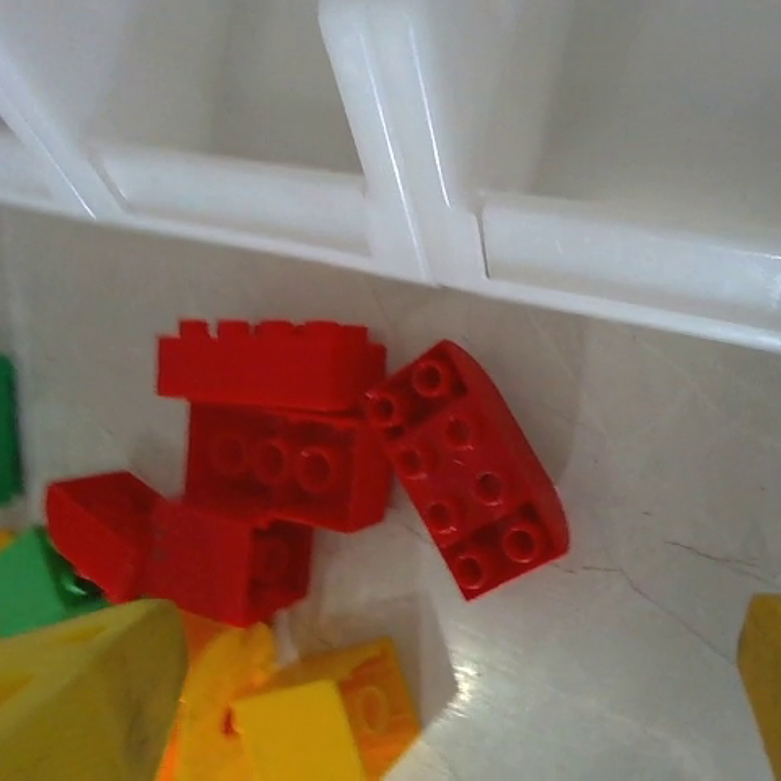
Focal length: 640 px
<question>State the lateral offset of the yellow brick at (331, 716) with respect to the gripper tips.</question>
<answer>left 3.4 centimetres</answer>
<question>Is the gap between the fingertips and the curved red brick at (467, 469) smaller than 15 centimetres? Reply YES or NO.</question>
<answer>YES</answer>
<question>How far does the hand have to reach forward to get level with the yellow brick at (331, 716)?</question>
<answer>approximately 4.7 centimetres</answer>
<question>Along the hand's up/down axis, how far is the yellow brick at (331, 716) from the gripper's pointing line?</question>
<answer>down 8.1 centimetres</answer>
